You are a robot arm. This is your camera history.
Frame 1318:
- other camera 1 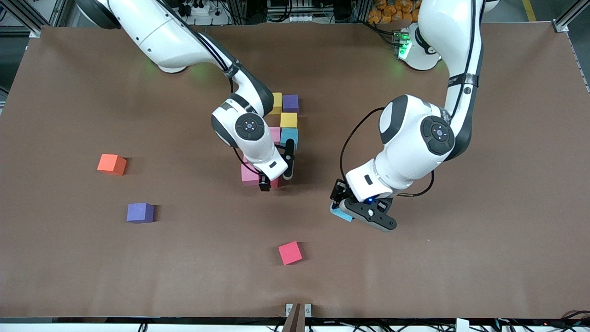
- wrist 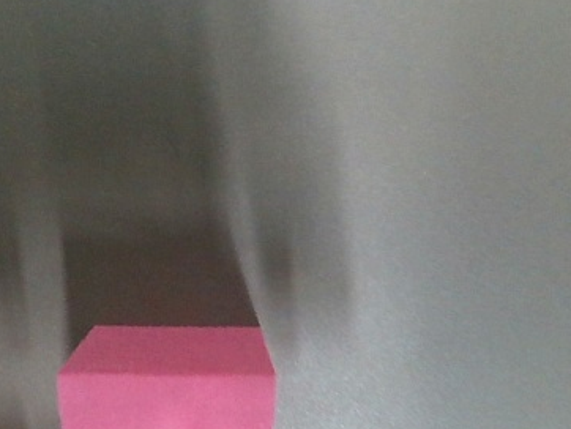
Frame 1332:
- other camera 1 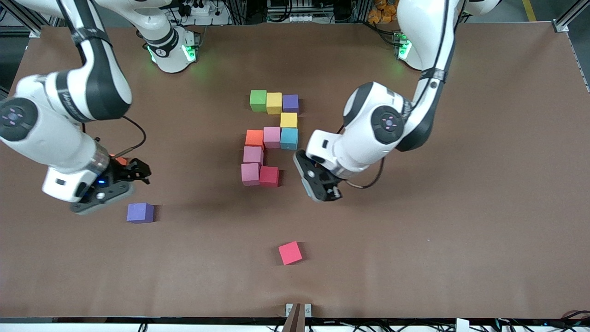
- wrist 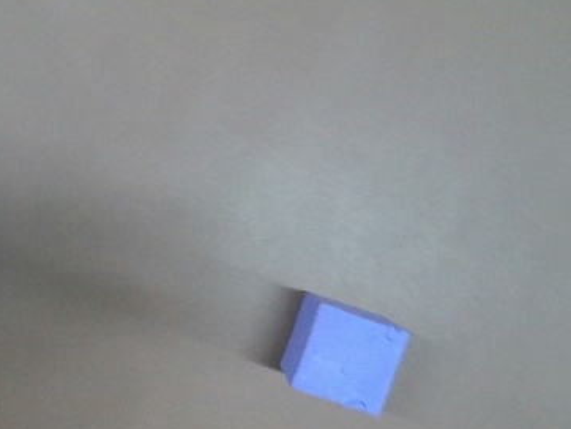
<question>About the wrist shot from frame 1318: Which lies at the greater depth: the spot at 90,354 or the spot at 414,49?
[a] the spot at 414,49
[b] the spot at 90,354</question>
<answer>[a]</answer>
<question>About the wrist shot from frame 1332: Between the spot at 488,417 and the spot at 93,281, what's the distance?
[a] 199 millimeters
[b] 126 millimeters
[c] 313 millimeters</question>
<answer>[c]</answer>
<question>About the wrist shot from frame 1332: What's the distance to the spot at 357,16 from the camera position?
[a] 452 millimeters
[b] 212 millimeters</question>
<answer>[a]</answer>
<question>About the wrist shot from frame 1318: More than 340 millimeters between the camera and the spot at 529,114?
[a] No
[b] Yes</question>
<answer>[a]</answer>
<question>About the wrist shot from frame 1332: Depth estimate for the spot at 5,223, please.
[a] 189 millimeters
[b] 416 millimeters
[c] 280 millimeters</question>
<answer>[b]</answer>
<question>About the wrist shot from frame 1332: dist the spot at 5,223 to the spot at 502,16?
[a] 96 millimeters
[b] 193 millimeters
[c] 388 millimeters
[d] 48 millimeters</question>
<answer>[c]</answer>
